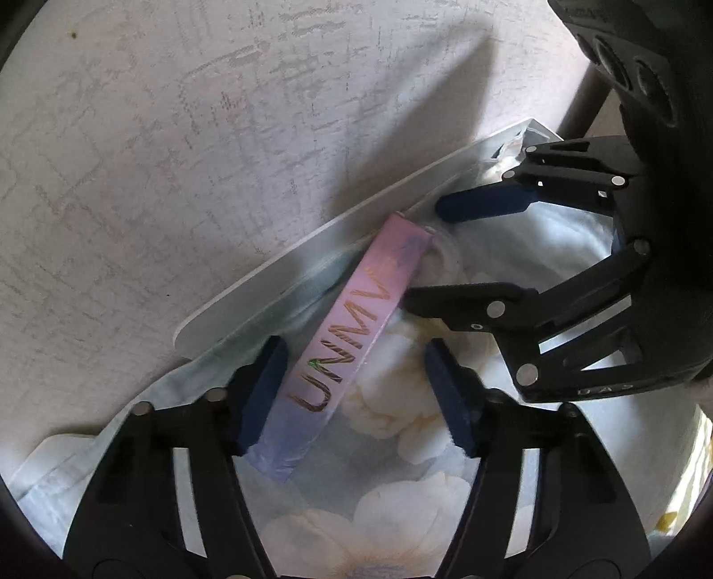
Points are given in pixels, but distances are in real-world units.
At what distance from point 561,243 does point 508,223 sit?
0.148ft

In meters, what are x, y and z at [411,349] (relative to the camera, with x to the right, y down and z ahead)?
(0.025, 0.029, 0.117)

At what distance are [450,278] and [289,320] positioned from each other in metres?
0.08

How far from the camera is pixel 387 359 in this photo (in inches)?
4.51

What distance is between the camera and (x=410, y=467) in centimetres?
9.4

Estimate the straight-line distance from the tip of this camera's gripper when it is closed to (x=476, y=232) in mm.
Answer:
95

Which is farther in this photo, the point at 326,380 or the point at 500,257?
the point at 500,257

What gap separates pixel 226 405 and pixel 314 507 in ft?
0.20

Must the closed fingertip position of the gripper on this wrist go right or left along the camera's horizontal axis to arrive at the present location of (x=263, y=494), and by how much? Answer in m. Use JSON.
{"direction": "left", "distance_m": 0.039}

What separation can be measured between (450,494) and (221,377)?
114 mm

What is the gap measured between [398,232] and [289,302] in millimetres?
59

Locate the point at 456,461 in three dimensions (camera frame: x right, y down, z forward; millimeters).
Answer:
(43, 75, 93)

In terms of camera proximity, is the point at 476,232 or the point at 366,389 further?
the point at 476,232

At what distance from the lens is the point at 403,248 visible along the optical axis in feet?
0.40

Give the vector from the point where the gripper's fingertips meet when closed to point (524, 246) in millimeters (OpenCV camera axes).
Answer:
(101, -58, 8)

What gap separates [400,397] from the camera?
10.8 cm

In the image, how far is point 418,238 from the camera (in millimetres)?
125

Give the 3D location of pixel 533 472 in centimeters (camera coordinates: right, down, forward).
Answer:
(8.7, 9.1, 8.8)

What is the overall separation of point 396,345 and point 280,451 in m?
0.07

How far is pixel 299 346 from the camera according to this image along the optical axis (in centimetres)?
11.8

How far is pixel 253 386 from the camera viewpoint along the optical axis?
80 mm

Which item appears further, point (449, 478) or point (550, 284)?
point (550, 284)

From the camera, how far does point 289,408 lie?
102 millimetres

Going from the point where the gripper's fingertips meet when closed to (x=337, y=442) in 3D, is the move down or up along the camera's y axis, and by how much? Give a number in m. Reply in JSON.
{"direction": "down", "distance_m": 0.030}

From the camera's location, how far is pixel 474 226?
0.14 m
